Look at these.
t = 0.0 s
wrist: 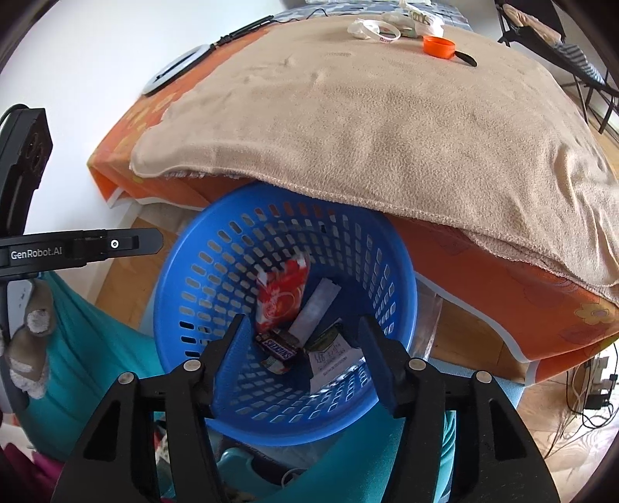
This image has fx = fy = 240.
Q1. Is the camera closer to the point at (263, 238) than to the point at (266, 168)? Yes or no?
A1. No

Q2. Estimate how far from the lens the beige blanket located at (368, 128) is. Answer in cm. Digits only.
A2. 15.6

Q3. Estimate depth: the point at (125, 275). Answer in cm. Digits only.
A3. 61.0

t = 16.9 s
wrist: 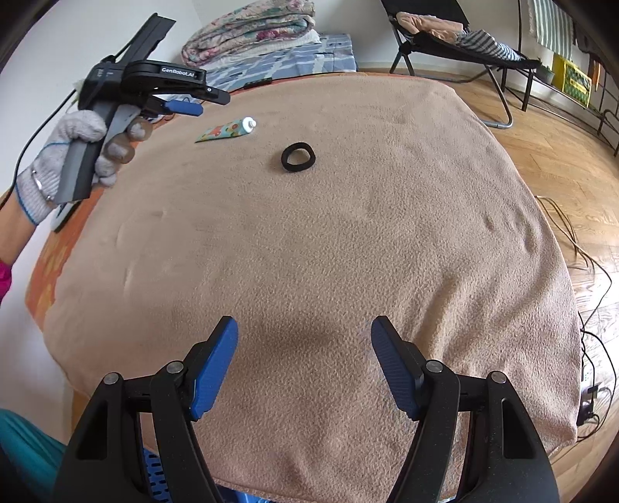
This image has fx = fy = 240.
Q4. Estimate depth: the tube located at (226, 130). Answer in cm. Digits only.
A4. 28.2

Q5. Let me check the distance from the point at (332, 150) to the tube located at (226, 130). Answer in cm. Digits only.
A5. 16.3

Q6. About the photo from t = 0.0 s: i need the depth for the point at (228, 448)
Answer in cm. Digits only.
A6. 34.2

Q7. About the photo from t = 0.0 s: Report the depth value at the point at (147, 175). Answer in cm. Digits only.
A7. 23.9

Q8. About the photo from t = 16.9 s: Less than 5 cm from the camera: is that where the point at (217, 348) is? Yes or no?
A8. No

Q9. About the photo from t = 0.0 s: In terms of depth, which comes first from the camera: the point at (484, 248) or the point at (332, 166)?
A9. point at (484, 248)

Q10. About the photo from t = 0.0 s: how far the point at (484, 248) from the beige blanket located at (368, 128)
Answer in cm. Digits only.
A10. 11.8

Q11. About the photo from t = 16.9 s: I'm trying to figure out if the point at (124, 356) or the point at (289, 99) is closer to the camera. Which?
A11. point at (124, 356)

